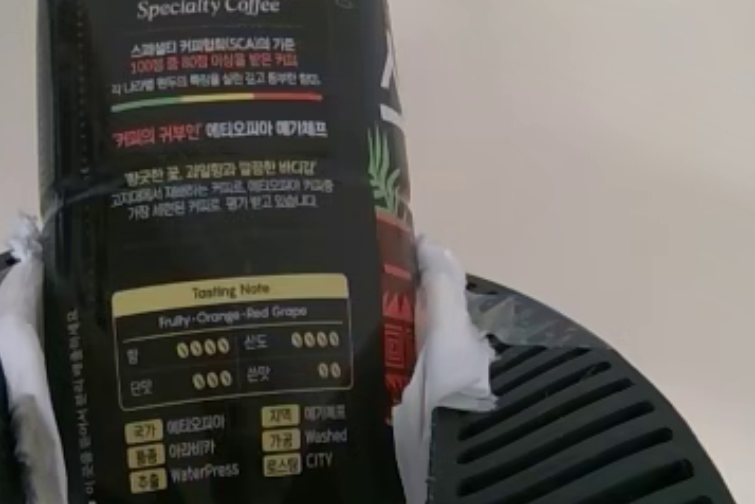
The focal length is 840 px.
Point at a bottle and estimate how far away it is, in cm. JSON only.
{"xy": [233, 270], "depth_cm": 10.4}
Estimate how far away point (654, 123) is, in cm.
28.9
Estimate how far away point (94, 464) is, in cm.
10.3
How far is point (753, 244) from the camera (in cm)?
28.0
